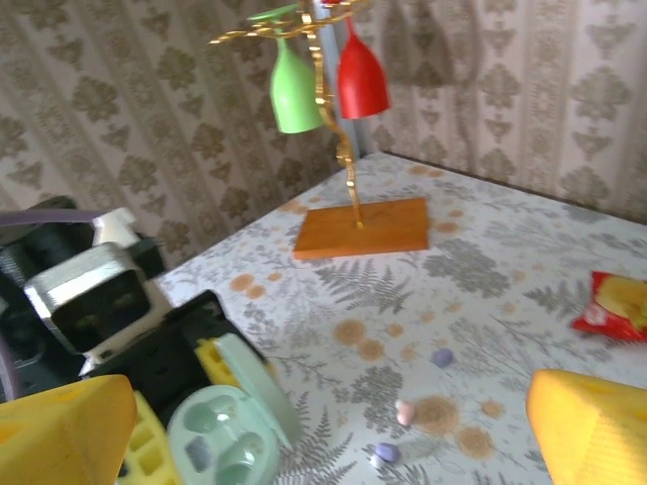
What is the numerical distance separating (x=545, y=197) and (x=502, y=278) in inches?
8.46

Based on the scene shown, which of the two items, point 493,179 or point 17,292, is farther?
point 493,179

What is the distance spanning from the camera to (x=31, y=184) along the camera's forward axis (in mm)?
608

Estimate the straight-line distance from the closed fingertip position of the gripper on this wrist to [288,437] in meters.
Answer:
0.074

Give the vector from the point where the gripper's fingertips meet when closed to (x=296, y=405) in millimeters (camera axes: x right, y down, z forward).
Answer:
(-34, 144, 338)

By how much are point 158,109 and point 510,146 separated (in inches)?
23.47

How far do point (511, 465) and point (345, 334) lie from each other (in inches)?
8.76

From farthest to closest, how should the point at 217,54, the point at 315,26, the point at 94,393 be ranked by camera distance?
the point at 217,54 → the point at 315,26 → the point at 94,393

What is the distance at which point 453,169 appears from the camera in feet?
2.515

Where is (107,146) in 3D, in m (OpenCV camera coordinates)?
(-0.364, -0.160, 0.651)

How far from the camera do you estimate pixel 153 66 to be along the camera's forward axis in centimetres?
65.1

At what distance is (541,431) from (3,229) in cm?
29.3

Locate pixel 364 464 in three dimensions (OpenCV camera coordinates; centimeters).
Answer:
(3.5, 20.7, 36.5)

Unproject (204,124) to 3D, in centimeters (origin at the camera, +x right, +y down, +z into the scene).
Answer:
(-22.8, -22.0, 73.6)

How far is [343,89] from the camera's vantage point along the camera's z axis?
600 mm

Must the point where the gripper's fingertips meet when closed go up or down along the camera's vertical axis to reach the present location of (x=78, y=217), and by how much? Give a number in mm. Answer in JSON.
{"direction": "up", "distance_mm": 51}

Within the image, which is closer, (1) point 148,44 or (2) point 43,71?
(2) point 43,71

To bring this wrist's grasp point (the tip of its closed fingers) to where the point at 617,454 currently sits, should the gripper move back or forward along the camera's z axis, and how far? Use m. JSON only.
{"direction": "back", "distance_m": 0.026}

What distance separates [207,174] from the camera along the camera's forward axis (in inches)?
30.41

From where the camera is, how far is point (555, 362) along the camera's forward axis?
1.309ft

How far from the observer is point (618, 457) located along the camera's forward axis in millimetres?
67

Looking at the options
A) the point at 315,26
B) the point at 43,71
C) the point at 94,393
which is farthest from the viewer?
the point at 43,71

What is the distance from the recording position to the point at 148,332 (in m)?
0.227

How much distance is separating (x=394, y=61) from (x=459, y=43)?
0.496 ft

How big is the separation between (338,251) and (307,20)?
0.321 m

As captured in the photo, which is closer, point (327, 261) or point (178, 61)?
point (327, 261)

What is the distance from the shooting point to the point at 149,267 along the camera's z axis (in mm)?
205
